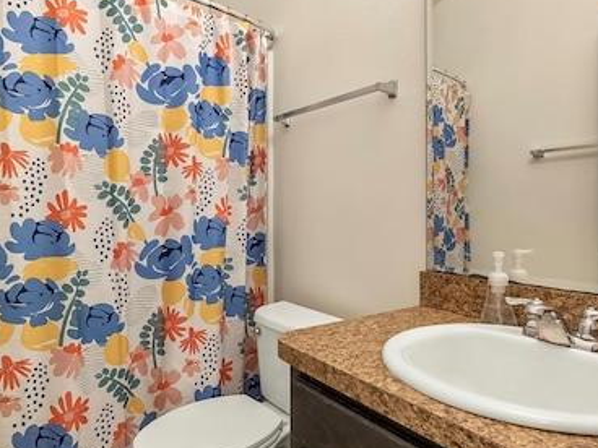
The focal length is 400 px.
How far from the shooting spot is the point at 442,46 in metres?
1.10

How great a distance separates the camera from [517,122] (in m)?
0.95

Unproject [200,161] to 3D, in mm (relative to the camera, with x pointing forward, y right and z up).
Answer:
(1457, -365, 227)

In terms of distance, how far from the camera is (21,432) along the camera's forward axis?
1.09 metres

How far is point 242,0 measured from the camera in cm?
197

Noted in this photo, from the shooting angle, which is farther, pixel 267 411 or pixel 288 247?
pixel 288 247

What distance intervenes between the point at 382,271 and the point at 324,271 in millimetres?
277

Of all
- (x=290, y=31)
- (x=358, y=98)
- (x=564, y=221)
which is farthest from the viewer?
(x=290, y=31)

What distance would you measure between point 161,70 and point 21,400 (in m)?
1.12

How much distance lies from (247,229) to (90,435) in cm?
89

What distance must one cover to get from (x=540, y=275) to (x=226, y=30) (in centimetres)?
132

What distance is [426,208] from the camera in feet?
3.64

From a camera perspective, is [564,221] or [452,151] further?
[452,151]

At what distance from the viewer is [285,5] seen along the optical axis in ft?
5.45

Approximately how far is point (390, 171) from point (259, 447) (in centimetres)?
89

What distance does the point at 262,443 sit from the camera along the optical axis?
111cm

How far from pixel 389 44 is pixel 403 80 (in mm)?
135

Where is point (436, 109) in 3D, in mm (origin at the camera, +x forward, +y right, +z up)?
(1111, 371, 310)

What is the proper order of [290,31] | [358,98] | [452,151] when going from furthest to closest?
[290,31] → [358,98] → [452,151]

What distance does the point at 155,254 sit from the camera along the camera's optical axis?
1.37m

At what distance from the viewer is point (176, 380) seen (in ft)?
4.53

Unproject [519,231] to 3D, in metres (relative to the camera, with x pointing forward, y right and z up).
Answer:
(0.94, 0.51, -0.02)
